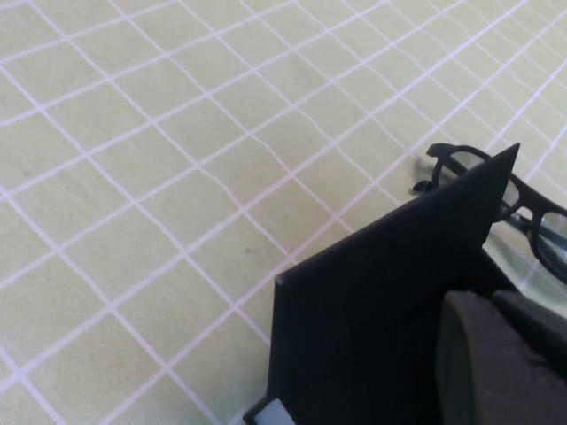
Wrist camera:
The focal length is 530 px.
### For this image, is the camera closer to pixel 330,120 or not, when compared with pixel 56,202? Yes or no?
No

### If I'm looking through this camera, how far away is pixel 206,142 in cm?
33.7 cm

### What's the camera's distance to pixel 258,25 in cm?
42.1 cm

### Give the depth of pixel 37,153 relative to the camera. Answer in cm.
29.2 cm

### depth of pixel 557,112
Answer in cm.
49.6 cm

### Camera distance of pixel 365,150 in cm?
38.0 cm

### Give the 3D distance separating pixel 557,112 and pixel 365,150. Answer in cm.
23.2 cm

